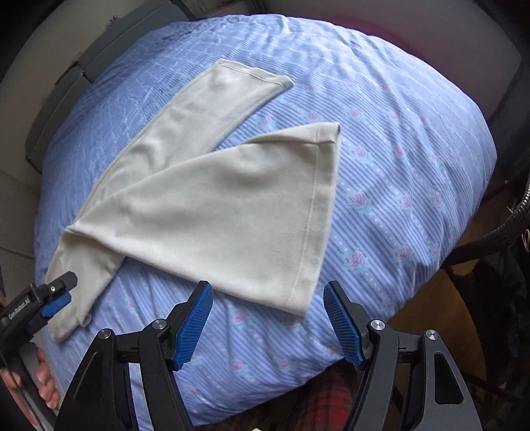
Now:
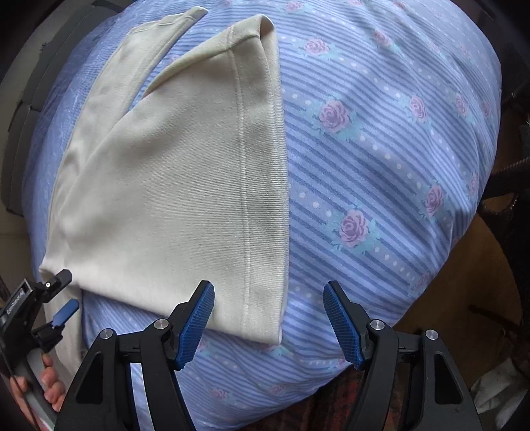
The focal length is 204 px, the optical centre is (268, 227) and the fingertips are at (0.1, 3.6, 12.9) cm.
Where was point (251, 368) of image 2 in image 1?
[274, 341]
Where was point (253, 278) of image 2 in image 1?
[302, 274]
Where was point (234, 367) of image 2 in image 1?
[259, 340]
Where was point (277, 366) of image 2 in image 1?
[293, 341]
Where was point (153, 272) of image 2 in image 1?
[224, 261]
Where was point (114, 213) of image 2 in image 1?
[201, 212]
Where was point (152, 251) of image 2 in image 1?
[228, 247]
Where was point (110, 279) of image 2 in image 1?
[178, 258]
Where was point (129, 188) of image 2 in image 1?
[222, 201]
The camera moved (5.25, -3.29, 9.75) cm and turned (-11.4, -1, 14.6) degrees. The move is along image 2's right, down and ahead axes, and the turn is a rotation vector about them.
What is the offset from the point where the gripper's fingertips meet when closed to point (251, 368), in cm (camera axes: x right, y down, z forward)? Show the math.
Same point in image 1: (274, 341)
Lens distortion: too large to triangulate
Depth by eye ≈ 14.2 cm
Right of the camera ≈ -1.4 cm
Down from the camera ≈ 11.9 cm
From the fingertips = (right, down, depth) - fingertips = (-1.4, 11.9, 14.2) - (0.1, 3.6, 12.9) = (-1.5, 8.3, 1.3) cm
Would the fingertips close on that exact spot? no
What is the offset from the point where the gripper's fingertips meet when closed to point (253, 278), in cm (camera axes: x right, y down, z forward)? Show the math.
Same point in image 1: (302, 274)
Lens distortion: small
Corrected for the turn = (302, 274) rotated by (11.4, 1, -14.6) degrees = (310, 223)
Parallax in x = 310 - 253 = 57 px
Pixels from centre = 310 - 268 = 42 px
Depth = (focal length · move right - pixels from centre · move ahead) / parallax = (204 · 5.25 - 42 · 9.75) / 57 = (1071 - 409.5) / 57 = 661.5 / 57 = 11.6 cm
Right of the camera = (x - centre x) · depth / focal length = (253 - 268) · 11.6 / 204 = -0.9 cm
Down from the camera = (y - centre y) · depth / focal length = (278 - 227) · 11.6 / 204 = 2.9 cm
From the fingertips = (right, down, depth) - fingertips = (-0.9, 2.9, 11.6) - (0.1, 3.6, 12.9) = (-1.0, -0.7, -1.3) cm
Would the fingertips close on that exact spot? maybe
